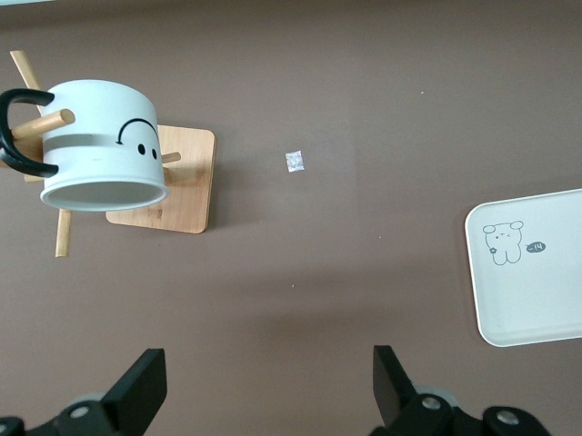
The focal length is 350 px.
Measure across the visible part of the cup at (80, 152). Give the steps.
Actual span ≈ 11.1 cm
Endpoints: (70, 81), (89, 211)
Span in the image = √((89 − 70)² + (211 − 81)²) = 131 px
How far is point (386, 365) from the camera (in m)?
0.130
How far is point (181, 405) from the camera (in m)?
0.570
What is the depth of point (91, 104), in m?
0.267
